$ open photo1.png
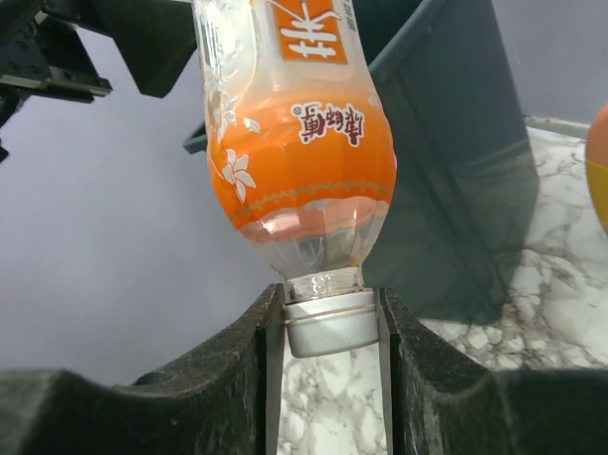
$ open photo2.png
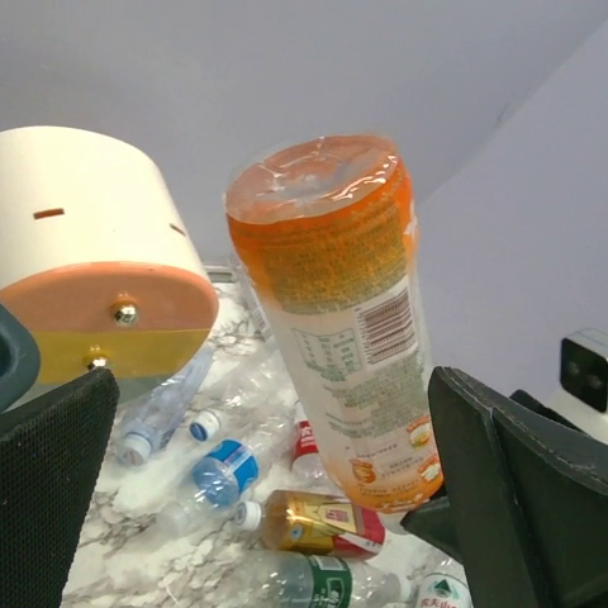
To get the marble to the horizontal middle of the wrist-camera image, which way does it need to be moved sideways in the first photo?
Left.
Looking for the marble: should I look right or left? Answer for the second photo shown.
Left.
